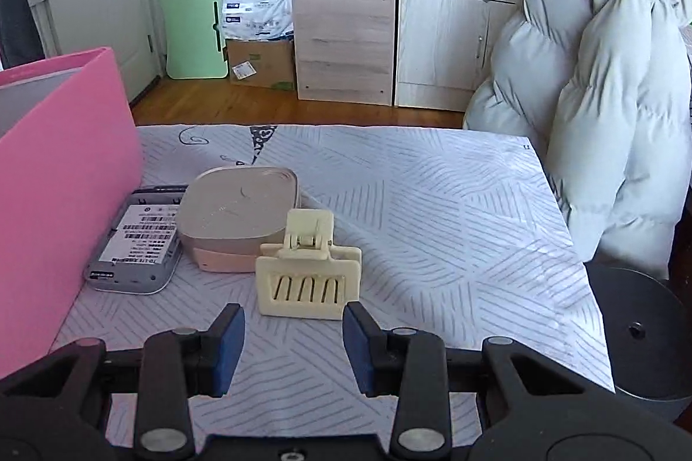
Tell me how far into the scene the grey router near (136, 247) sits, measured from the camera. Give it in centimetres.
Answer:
Looks like 26.4cm.
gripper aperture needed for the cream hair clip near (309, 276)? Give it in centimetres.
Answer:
About 5.0cm across.
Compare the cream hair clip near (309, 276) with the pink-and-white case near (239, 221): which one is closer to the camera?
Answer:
The closer one is the cream hair clip.
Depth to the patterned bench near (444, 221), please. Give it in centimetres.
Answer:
26.4cm, roughly.
